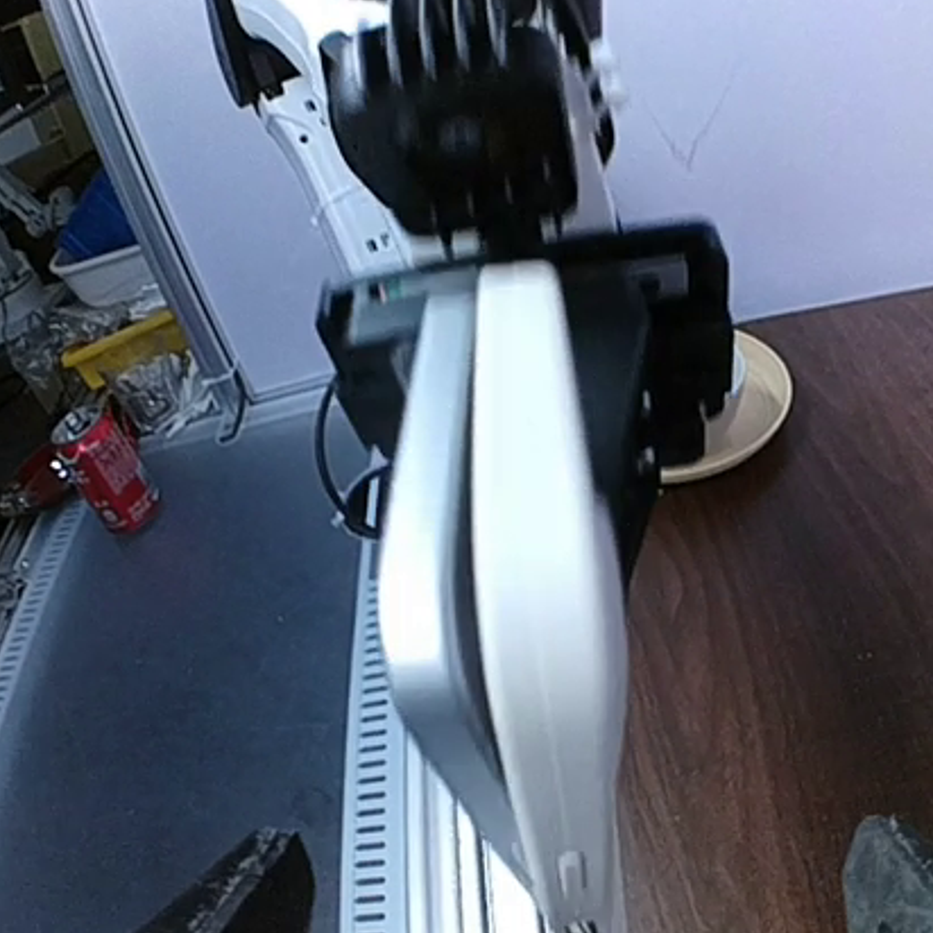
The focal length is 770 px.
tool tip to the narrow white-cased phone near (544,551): 0.051 m
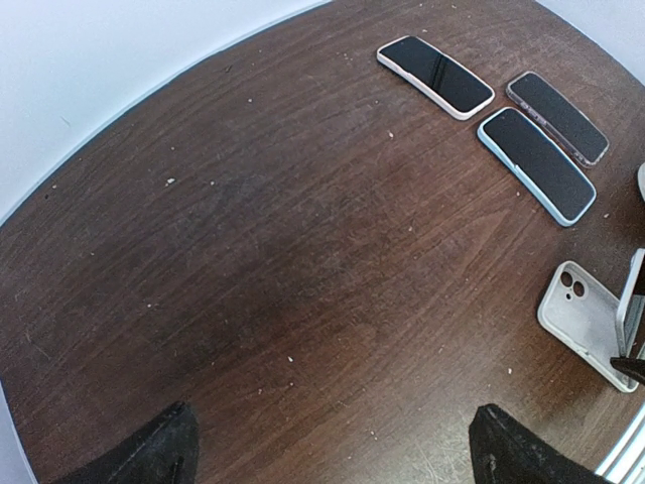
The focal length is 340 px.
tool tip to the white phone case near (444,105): 0.367 m
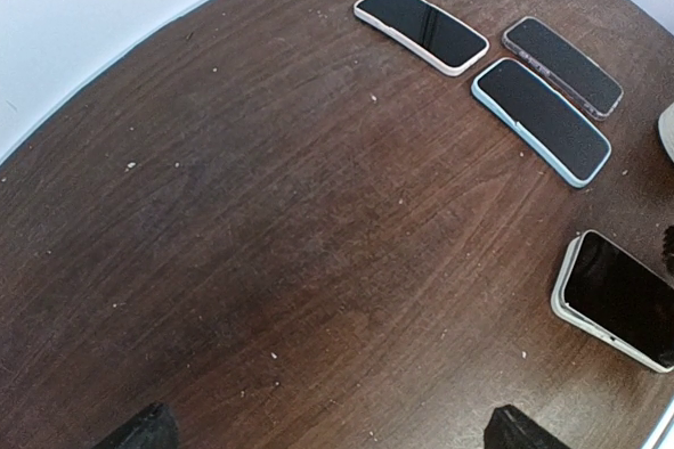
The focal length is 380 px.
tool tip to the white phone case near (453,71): 0.362 m
